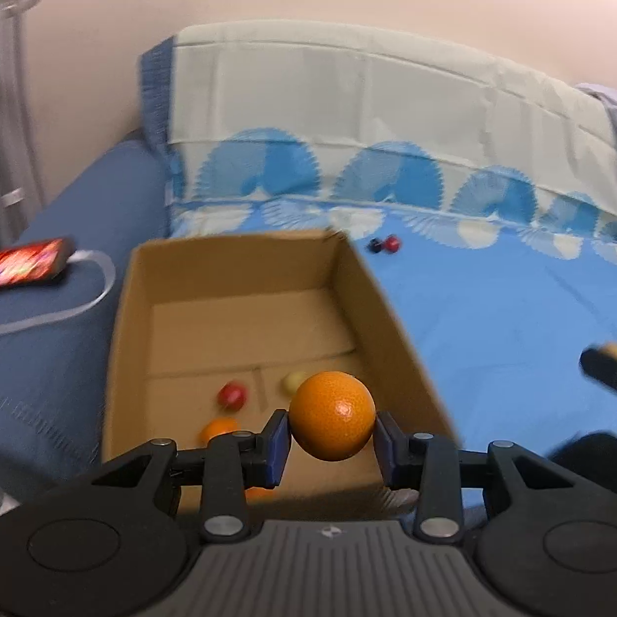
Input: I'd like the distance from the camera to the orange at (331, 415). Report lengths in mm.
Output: That's 133 mm.
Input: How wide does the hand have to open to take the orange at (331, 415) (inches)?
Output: Close to 1.3 in.
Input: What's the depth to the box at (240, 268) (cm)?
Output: Somewhere near 49.1 cm.
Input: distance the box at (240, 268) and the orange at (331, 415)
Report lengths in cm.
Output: Roughly 39.8 cm.
